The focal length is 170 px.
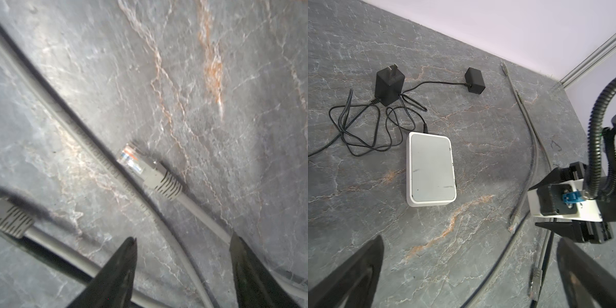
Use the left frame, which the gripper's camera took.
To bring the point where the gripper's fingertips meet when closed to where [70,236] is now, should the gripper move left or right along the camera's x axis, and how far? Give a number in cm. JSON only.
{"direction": "left", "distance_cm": 7.2}

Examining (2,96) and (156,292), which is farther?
(156,292)

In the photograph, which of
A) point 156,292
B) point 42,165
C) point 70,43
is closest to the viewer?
point 70,43

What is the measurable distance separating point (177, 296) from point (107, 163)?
120mm

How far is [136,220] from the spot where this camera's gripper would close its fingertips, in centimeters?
4.2

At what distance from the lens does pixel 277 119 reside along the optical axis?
99mm

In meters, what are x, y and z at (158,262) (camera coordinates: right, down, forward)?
(0.005, 0.078, 0.137)

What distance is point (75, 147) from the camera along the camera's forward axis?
11.4 centimetres

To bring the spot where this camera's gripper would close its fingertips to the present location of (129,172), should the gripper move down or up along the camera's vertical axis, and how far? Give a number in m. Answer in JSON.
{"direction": "up", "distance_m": 0.036}

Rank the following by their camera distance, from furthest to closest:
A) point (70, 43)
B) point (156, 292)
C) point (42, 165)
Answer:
point (156, 292) → point (42, 165) → point (70, 43)

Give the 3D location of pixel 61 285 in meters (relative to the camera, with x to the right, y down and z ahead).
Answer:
(-0.068, 0.093, 0.148)

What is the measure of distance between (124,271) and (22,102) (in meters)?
0.101

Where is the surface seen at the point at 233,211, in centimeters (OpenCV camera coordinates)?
(5.9, 4.0, 12.1)

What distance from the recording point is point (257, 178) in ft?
0.367

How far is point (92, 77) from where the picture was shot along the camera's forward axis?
0.334ft

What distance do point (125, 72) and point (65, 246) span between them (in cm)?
11.9

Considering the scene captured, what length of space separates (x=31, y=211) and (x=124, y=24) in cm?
12.4

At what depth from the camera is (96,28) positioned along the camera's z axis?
3.73 inches

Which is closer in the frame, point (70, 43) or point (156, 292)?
point (70, 43)

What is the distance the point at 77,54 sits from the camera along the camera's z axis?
99 mm

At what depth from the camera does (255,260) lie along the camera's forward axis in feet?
0.223

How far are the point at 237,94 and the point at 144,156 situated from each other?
6.8 cm

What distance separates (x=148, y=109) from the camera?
0.104 meters

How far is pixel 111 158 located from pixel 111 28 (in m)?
0.068

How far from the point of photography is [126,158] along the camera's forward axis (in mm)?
110

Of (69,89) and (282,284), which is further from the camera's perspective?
(282,284)

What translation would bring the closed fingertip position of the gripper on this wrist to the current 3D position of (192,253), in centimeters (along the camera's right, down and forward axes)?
(1.6, 2.5, 3.9)
